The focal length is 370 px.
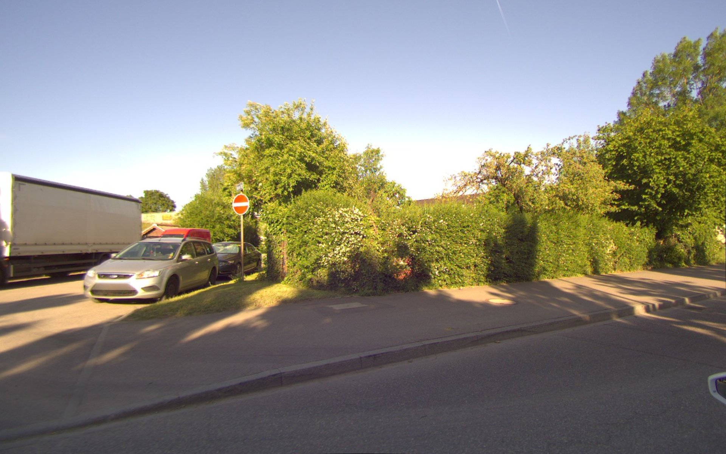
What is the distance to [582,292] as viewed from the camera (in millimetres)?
9129

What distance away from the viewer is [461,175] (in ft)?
39.4

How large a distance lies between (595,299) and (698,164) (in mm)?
11815

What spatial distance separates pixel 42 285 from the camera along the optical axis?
41.0ft

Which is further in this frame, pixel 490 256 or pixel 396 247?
pixel 490 256

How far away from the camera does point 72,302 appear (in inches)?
330

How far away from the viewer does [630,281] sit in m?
11.0

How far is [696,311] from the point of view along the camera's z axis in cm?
766

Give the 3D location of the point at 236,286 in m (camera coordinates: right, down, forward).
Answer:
(-3.12, 1.32, 8.97)

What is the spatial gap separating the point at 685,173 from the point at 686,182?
1.25 feet

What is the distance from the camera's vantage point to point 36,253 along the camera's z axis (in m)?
13.2

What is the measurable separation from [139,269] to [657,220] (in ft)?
66.9

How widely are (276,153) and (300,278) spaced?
16.5 feet

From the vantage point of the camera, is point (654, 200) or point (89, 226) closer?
point (89, 226)

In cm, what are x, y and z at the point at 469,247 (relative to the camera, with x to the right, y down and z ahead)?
(295, 49, 1056)

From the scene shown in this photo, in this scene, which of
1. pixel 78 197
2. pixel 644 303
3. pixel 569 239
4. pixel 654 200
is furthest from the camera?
pixel 654 200

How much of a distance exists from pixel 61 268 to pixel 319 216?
1176cm

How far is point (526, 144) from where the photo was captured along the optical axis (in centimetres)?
1055

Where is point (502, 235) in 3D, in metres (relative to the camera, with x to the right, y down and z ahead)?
(4.04, 0.16, 11.01)

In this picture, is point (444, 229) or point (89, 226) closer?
point (444, 229)

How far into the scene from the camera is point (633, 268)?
14014 mm

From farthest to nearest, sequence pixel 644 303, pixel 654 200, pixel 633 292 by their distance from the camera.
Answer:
1. pixel 654 200
2. pixel 633 292
3. pixel 644 303

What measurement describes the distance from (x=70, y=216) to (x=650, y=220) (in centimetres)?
2500
